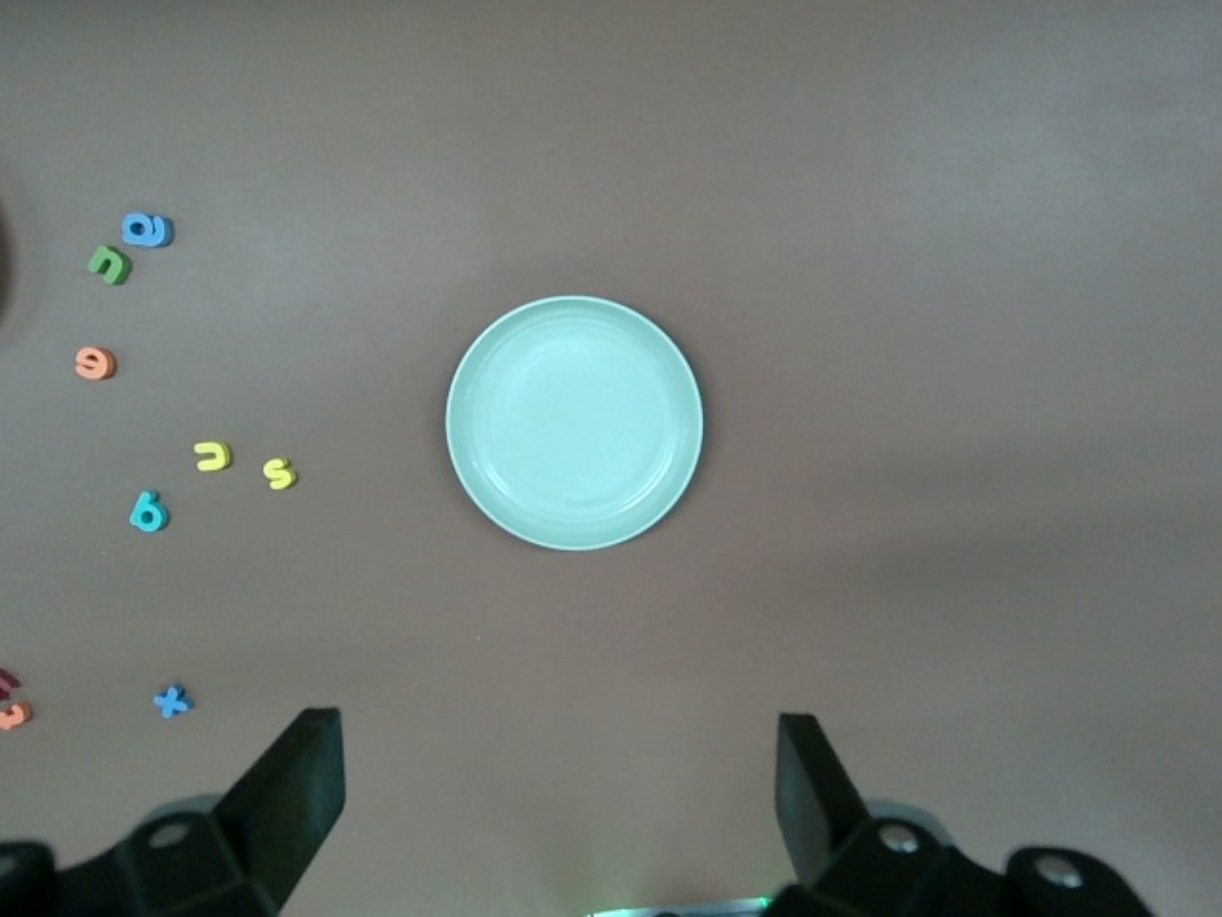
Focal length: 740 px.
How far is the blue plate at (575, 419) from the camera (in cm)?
57.7
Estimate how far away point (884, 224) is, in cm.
56.6
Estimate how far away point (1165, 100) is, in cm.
54.6
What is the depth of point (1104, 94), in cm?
54.6
